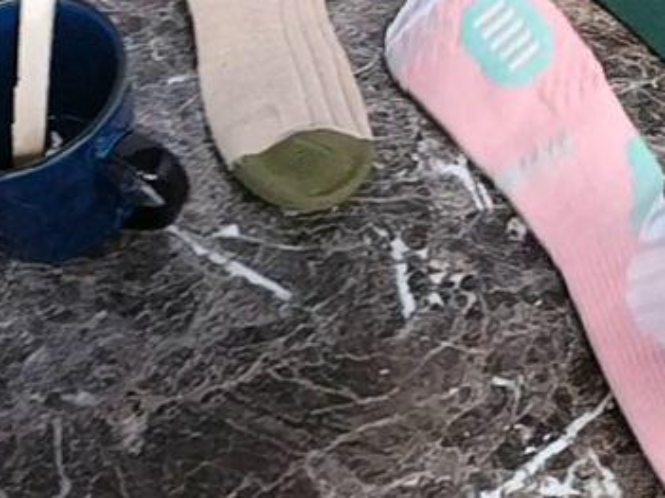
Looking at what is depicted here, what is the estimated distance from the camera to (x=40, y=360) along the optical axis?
258 mm

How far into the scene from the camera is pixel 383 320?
0.290m

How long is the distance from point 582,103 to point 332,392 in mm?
196

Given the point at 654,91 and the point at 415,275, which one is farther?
the point at 654,91

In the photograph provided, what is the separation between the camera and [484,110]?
0.328 meters

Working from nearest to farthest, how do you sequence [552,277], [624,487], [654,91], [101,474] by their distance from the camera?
[101,474], [624,487], [552,277], [654,91]

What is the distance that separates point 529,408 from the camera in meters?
0.282

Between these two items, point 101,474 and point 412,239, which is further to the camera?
point 412,239

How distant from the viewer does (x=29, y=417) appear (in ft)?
0.810

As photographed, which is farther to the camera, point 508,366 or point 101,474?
point 508,366

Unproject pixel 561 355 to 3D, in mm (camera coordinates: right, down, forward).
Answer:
(110, 50, 296)

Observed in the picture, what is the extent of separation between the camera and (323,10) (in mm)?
355

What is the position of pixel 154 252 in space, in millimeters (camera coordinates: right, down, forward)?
(-80, 1, 287)

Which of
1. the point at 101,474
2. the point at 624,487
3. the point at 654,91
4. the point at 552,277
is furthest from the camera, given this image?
the point at 654,91

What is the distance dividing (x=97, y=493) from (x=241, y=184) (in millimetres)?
155

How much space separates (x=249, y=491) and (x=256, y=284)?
90 mm

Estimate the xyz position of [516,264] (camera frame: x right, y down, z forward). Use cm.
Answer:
(9.0, 0.7, 31.3)

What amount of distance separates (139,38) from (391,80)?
14.1 cm

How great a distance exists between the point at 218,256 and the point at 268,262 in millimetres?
22

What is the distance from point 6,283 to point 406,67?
0.751 feet

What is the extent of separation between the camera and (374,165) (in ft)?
1.062

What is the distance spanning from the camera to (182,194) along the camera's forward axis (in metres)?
0.231

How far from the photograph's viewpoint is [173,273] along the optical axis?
0.931 ft
